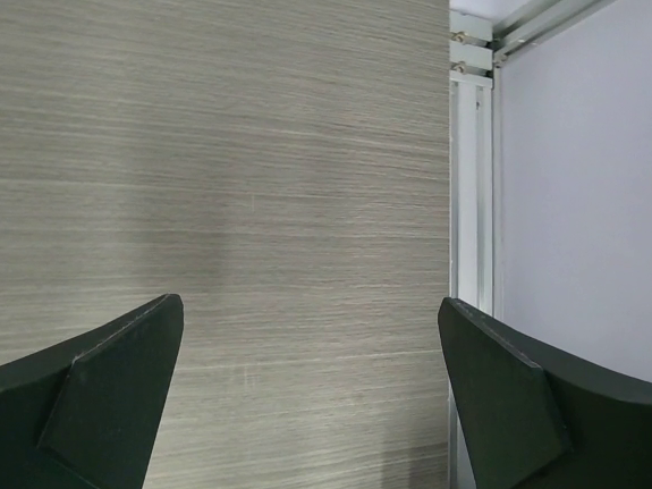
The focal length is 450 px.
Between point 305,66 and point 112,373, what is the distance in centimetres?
30.9

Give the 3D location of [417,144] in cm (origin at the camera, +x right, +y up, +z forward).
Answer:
(7.9, 8.6, 38.7)

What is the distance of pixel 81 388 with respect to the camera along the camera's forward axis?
0.275 ft

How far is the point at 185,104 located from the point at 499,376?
289 mm

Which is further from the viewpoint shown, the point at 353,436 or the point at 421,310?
the point at 421,310

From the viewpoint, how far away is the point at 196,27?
0.32 metres

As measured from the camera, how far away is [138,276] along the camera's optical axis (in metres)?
0.30

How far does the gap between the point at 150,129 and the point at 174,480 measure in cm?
24.5

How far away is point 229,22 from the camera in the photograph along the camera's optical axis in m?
0.33

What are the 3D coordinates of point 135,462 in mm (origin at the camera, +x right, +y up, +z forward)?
(-48, -55, 109)

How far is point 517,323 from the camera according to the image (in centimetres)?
44.9

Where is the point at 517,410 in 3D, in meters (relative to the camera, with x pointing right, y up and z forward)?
(0.040, -0.034, 0.092)

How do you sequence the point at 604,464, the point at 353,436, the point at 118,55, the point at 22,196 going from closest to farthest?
the point at 604,464 < the point at 22,196 < the point at 118,55 < the point at 353,436

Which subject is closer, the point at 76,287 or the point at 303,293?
the point at 76,287

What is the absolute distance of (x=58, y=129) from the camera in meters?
0.29

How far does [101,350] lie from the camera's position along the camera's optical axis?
0.301ft

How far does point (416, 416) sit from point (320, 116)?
0.26m

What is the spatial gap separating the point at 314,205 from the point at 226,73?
0.390ft

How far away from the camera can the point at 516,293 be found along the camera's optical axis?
0.45 meters

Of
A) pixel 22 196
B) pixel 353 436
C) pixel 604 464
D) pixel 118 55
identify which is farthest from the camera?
pixel 353 436

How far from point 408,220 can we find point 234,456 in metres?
0.23

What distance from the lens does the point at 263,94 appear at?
1.113ft

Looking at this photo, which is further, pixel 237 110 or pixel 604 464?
pixel 237 110
